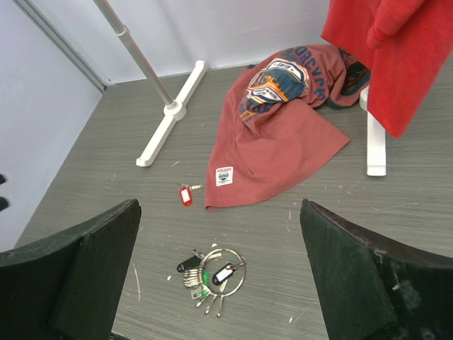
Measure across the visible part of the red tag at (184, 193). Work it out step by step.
Actual size ≈ 4.5 cm
Edge pixels: (183, 187), (188, 206)
Apparent size = √((188 - 183)² + (206 - 187)²) = 20 px
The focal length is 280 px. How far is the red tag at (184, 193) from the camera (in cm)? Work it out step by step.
Distance = focal length · actual size / apparent size = 280 · 4.5 / 20 = 63.0 cm
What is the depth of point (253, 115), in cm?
57.4
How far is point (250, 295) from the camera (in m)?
0.458
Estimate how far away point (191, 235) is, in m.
0.558
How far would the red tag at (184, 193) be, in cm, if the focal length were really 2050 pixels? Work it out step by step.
Distance = focal length · actual size / apparent size = 2050 · 4.5 / 20 = 461.2 cm
